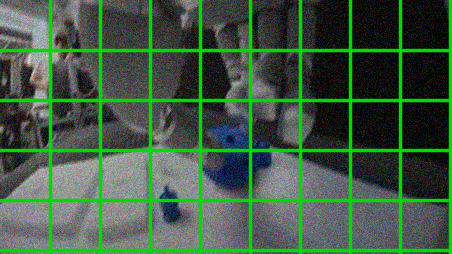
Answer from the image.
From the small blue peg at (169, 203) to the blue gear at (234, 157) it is 60 millimeters.
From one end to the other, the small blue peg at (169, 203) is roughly 24 millimeters.
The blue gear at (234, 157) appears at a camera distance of 117 millimeters.
